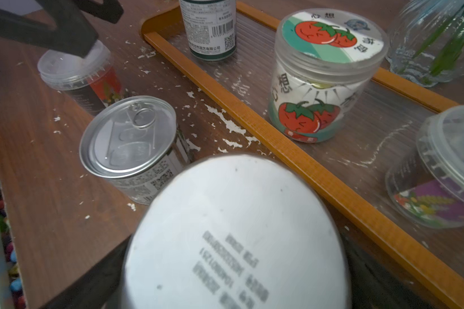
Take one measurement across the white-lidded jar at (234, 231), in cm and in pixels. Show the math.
Physical span ≈ 7.5 cm
Endpoints: (135, 231), (337, 231)
Span in pixels = 337 - 135 = 202 px
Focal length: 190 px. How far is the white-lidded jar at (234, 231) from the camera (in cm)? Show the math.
Depth = focal length × physical span / span in pixels = 190 × 7.5 / 202 = 7.1 cm
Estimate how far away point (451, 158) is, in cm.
10.9
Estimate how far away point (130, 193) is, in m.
0.155
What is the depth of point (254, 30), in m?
0.338
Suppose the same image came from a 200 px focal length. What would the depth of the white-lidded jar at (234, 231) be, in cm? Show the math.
Depth = focal length × physical span / span in pixels = 200 × 7.5 / 202 = 7.4 cm
